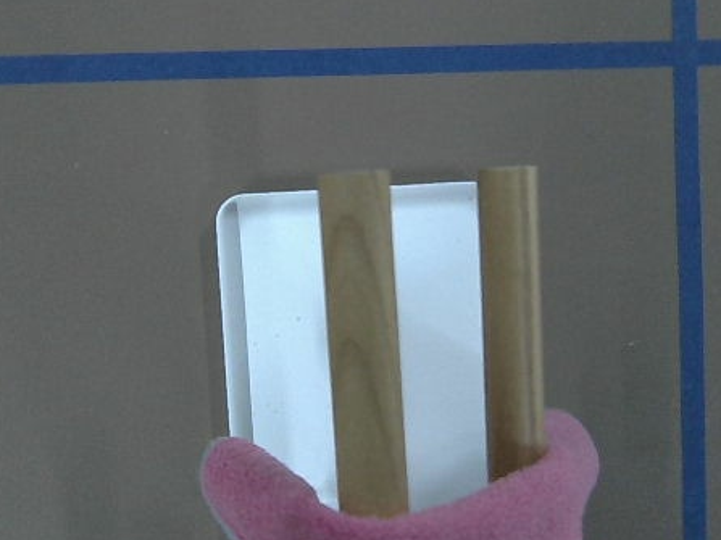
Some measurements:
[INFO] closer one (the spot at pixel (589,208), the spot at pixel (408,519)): the spot at pixel (408,519)
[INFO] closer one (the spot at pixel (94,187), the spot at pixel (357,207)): the spot at pixel (357,207)
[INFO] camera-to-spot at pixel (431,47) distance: 28.2 cm
